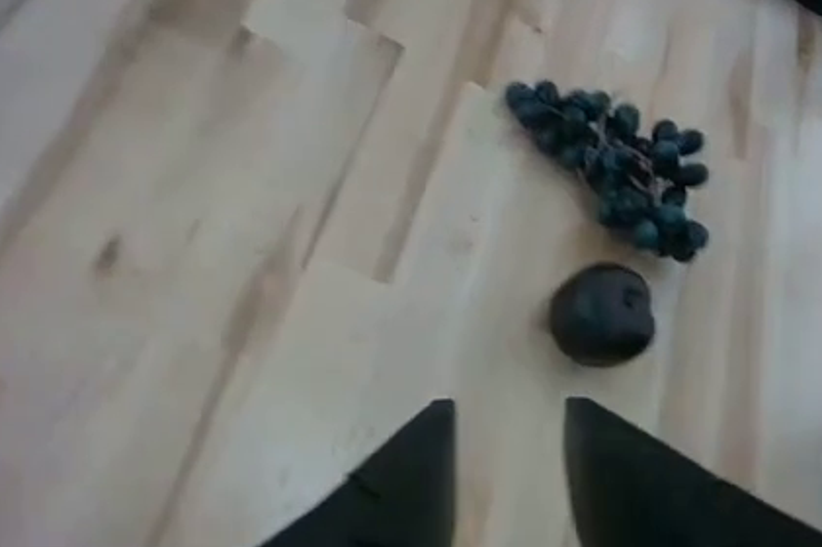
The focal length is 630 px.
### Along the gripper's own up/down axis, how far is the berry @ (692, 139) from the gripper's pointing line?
up: 22 millimetres

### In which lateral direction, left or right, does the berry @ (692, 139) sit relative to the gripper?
right

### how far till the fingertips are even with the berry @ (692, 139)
approximately 303 millimetres

